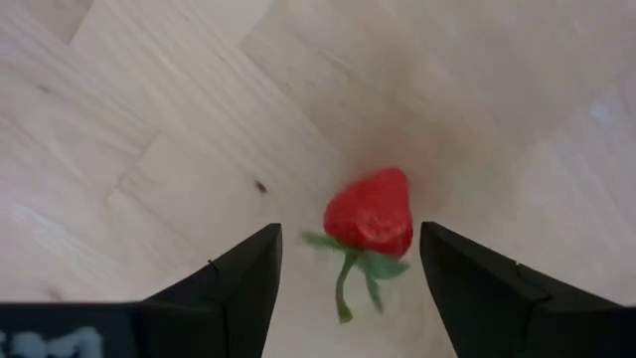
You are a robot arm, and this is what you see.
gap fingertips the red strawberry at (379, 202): 0.015 meters.
